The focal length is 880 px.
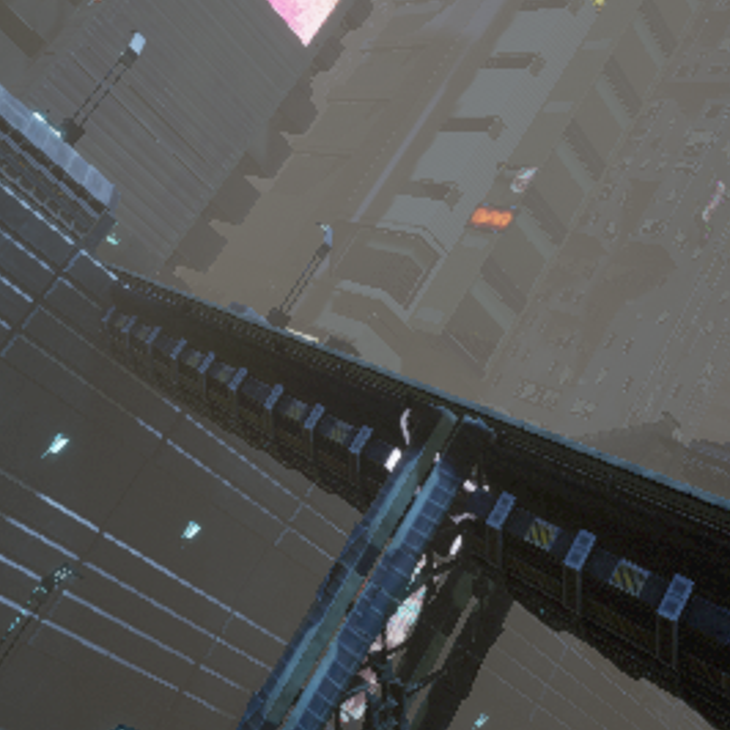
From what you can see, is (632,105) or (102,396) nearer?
(102,396)

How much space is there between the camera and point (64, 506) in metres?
25.4

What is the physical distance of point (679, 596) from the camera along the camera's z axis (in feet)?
38.6

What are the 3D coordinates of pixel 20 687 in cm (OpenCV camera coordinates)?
(-995, 900, 2593)

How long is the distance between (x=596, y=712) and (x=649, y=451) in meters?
13.3

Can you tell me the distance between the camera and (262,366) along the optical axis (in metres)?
18.6

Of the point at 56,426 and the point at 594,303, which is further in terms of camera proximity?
the point at 594,303

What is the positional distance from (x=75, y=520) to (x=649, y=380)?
52.3 meters

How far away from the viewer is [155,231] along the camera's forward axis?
1446 inches

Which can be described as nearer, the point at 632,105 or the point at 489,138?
the point at 489,138

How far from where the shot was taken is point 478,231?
198 ft

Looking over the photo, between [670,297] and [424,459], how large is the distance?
6057 cm

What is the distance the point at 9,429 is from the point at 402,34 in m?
62.0

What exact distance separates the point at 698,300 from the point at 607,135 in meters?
15.5

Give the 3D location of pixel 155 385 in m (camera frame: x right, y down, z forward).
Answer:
(-5.73, 0.46, 23.62)

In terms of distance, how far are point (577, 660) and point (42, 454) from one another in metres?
28.7

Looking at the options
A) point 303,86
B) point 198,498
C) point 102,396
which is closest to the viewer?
point 102,396

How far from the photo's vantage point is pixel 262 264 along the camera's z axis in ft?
220

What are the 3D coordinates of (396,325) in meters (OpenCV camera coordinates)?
(1.88, -3.05, 60.33)

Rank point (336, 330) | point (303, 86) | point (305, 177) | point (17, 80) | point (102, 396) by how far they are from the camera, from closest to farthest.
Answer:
1. point (102, 396)
2. point (17, 80)
3. point (303, 86)
4. point (336, 330)
5. point (305, 177)

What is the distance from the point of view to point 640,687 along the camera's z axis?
161ft

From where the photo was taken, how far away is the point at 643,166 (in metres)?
75.3

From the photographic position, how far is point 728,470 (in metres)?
39.2
